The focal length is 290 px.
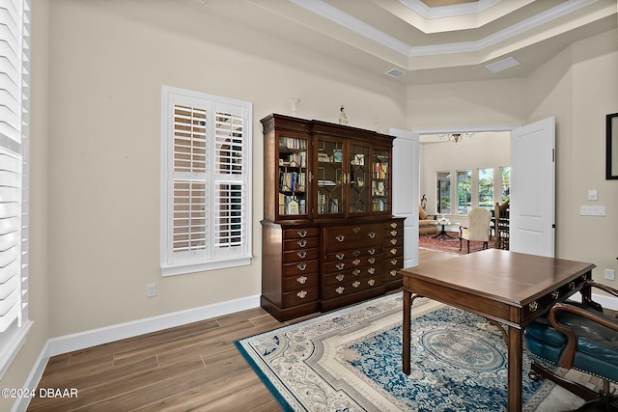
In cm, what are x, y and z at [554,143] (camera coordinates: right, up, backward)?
(326, 83, -382)

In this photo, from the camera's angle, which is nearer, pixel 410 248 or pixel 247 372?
pixel 247 372

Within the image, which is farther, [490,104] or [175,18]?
[490,104]

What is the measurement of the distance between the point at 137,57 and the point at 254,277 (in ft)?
8.28

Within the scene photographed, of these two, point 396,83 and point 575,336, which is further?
point 396,83

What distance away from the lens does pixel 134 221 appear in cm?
270

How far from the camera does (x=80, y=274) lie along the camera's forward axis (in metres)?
2.47

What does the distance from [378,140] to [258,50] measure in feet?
6.25

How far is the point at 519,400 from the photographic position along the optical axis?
1482 millimetres

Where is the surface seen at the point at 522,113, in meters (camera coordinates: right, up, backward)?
(3.29, 1.43, -4.43)

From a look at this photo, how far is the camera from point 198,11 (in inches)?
116

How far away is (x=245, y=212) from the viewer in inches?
130

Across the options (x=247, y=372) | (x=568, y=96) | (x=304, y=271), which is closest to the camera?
(x=247, y=372)

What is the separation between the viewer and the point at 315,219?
336 centimetres

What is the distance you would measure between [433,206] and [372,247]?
8179 mm

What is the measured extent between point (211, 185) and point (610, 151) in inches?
180

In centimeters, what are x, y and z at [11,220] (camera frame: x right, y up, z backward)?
(-162, -8, -157)

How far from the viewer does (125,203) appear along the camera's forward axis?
8.72 feet

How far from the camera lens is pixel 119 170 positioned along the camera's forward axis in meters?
2.63

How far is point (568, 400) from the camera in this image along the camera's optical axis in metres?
1.79

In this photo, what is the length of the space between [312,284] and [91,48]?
303 centimetres

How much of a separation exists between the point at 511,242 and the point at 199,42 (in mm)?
5027

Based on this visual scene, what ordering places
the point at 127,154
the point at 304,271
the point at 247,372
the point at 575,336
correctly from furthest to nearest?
the point at 304,271, the point at 127,154, the point at 247,372, the point at 575,336
